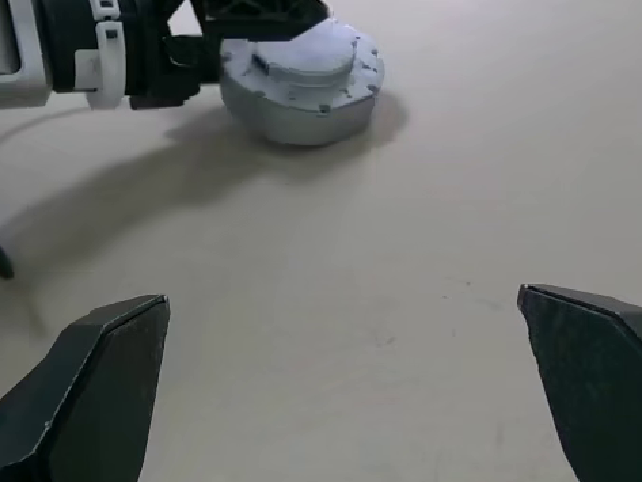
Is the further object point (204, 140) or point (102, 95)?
point (204, 140)

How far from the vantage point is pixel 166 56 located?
24.9cm

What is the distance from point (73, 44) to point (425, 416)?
0.207 metres

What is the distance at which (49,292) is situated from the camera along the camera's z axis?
0.220m

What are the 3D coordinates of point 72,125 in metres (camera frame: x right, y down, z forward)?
(-0.161, -0.075, 0.334)

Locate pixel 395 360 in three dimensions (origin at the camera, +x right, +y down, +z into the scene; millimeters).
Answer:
(25, 41, 184)

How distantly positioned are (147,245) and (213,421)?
0.328ft

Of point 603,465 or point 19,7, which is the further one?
point 19,7

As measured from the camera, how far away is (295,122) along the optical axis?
27.6cm

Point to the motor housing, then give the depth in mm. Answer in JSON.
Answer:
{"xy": [292, 116], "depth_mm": 273}

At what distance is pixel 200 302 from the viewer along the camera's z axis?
0.689 ft

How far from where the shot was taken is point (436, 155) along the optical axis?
279 millimetres

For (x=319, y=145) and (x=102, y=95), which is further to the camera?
(x=319, y=145)

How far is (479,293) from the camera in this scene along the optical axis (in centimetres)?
20.3

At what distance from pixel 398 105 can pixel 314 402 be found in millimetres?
207

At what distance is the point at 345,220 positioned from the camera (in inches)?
9.54

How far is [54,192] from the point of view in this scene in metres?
0.277
